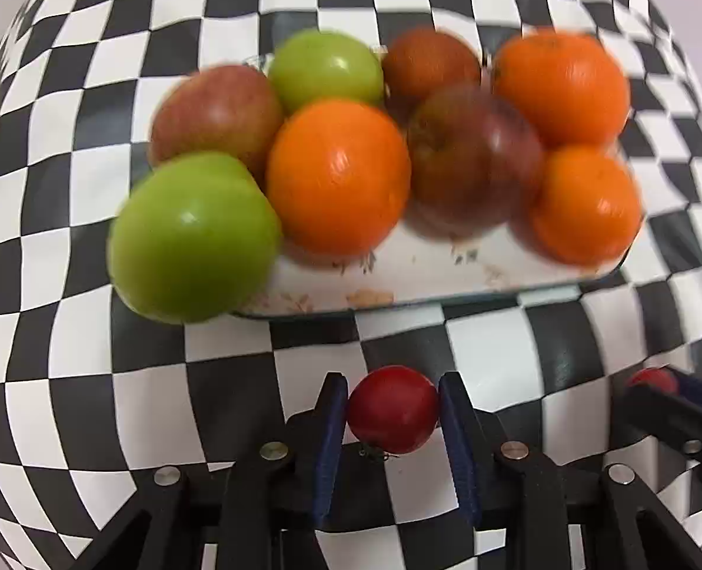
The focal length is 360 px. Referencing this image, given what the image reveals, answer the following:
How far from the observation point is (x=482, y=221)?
12.9 cm

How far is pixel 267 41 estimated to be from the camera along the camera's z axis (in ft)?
0.58

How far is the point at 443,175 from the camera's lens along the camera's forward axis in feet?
0.39

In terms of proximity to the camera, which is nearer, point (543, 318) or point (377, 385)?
point (377, 385)

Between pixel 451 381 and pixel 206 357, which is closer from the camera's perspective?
pixel 451 381

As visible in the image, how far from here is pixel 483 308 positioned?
15.0cm

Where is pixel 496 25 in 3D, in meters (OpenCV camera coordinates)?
(0.098, -0.187, 0.193)

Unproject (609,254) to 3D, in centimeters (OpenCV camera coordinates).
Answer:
(11.4, -1.4, 13.0)

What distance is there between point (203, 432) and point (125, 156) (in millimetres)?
147

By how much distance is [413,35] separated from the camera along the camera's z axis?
0.14m

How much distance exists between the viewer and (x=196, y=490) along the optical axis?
2.89 inches

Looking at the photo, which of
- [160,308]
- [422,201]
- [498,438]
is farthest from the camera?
[422,201]

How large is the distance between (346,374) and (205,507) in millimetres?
85

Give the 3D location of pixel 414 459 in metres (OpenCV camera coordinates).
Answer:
(0.025, 0.074, 0.138)

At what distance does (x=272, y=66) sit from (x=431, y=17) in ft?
0.42

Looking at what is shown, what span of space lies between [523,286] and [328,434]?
110mm

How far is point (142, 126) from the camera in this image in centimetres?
16.3

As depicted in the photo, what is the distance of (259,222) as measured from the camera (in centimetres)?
10.7

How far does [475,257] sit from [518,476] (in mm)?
105

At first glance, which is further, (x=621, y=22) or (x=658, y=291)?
(x=621, y=22)

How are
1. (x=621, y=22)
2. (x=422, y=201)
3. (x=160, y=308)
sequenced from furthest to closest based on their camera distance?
(x=621, y=22) > (x=422, y=201) > (x=160, y=308)

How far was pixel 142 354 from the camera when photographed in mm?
140

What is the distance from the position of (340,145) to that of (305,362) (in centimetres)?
8.6
